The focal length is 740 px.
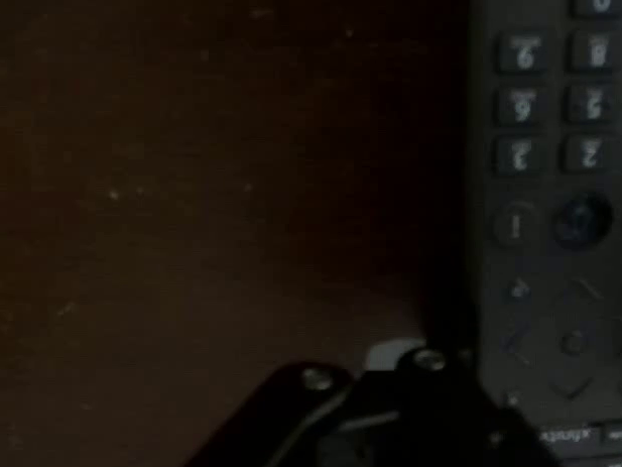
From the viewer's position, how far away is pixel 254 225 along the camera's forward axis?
16.5 cm

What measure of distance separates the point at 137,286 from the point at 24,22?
0.058 meters

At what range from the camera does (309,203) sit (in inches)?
6.40

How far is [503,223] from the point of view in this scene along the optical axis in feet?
0.449

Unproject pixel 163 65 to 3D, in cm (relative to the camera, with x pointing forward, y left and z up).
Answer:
(15.6, 2.9, 3.4)

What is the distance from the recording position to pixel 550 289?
0.466ft

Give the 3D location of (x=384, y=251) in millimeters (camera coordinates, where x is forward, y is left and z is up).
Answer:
(165, -17, -4)

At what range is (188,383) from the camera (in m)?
0.177

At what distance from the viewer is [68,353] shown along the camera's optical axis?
176 mm

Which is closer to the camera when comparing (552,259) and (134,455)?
(552,259)

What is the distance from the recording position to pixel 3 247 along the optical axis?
169 mm

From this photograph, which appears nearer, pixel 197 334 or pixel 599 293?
pixel 599 293

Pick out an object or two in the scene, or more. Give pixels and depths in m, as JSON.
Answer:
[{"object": "dark grey remote", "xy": [579, 102], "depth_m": 0.128}]

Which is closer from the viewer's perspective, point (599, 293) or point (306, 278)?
point (599, 293)

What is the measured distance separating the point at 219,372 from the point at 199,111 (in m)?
0.060

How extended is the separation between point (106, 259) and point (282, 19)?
0.211ft

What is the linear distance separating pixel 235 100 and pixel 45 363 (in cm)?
7.4

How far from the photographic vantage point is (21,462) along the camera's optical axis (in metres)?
0.185
